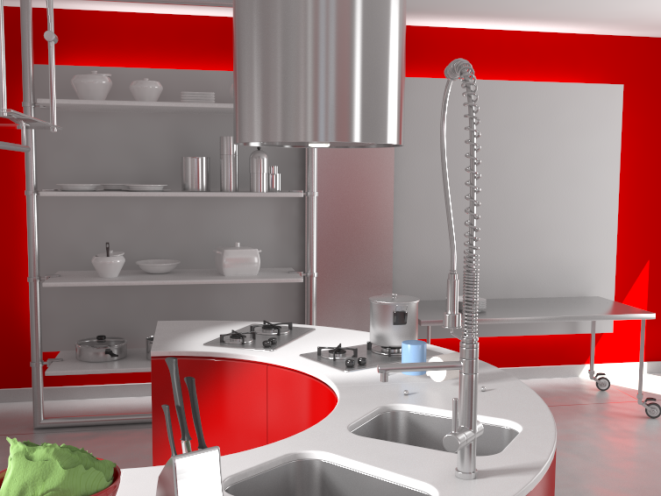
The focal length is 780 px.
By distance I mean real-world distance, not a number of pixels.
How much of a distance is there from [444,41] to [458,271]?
65.0 inches

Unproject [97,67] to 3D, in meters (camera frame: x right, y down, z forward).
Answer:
(-1.45, -1.13, 4.89)

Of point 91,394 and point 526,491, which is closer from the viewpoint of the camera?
point 526,491

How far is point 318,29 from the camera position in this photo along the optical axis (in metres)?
2.61

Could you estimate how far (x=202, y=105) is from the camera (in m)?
4.46

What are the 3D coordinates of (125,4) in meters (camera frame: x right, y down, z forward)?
(-1.30, -1.54, 4.96)

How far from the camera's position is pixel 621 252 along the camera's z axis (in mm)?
5963

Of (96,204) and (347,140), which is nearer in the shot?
(347,140)

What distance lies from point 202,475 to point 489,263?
434cm

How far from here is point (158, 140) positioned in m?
4.99

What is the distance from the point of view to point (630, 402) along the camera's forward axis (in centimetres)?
529

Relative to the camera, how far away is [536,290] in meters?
5.55

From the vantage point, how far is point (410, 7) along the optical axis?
16.2 ft

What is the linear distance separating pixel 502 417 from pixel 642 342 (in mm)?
3197

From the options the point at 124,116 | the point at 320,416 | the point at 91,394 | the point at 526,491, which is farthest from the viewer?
the point at 91,394

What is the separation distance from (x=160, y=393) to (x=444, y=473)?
1501mm

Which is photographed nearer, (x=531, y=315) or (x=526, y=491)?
(x=526, y=491)

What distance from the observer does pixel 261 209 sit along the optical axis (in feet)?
16.9

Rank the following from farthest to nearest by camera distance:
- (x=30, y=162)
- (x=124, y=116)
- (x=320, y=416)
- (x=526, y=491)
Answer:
(x=124, y=116) > (x=30, y=162) > (x=320, y=416) > (x=526, y=491)

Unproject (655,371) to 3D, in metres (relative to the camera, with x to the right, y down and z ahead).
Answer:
(2.57, 0.97, 6.09)

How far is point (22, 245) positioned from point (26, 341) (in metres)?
0.64

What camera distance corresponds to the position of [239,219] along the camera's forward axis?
5130mm

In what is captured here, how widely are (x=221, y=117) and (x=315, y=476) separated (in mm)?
3540
